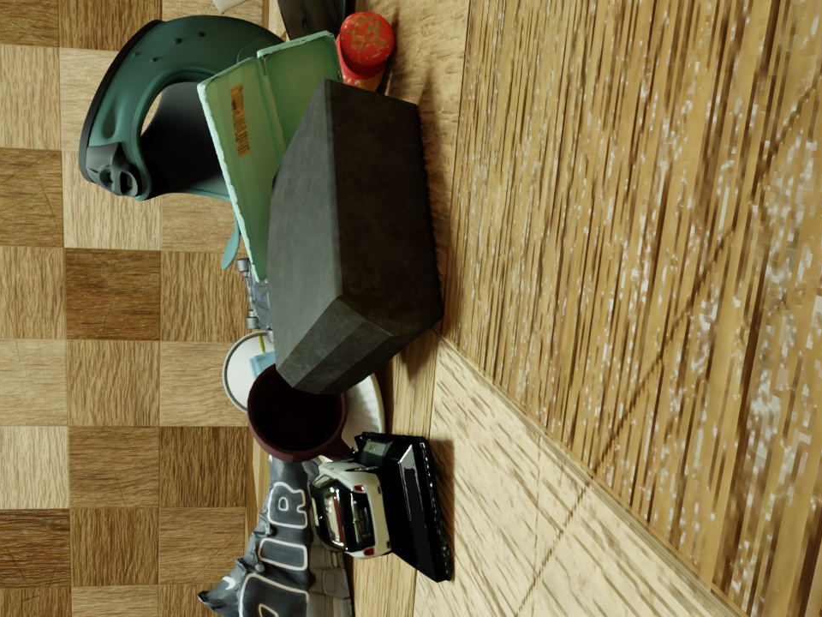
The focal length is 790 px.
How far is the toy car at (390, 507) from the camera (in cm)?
57.0
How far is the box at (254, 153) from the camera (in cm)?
68.5
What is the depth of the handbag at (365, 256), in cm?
61.4
